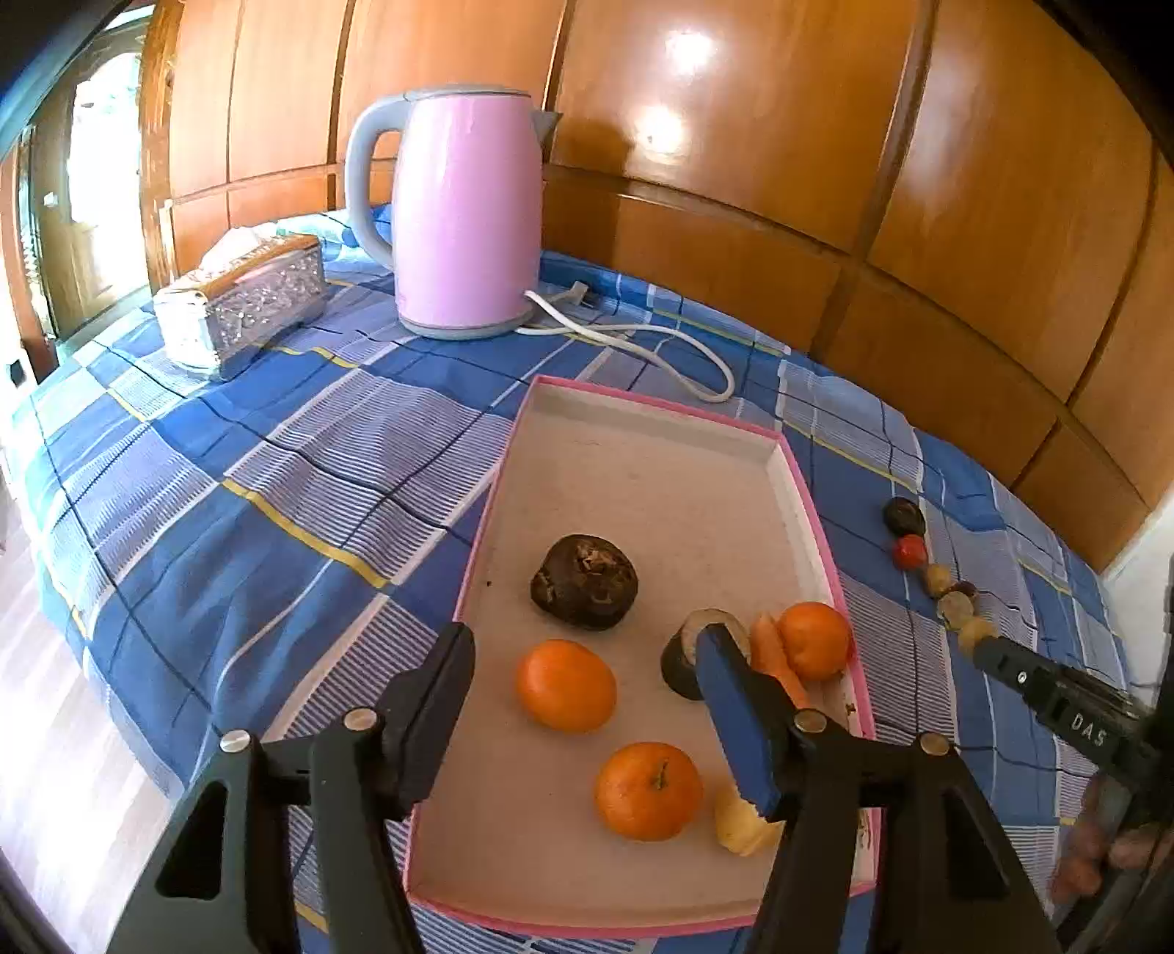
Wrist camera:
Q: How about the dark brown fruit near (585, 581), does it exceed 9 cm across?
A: No.
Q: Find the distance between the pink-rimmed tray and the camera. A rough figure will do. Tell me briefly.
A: Looks like 29 cm.
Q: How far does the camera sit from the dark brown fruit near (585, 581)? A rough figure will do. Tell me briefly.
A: Somewhere near 20 cm.
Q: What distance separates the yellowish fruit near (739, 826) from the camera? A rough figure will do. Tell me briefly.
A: It's about 13 cm away.
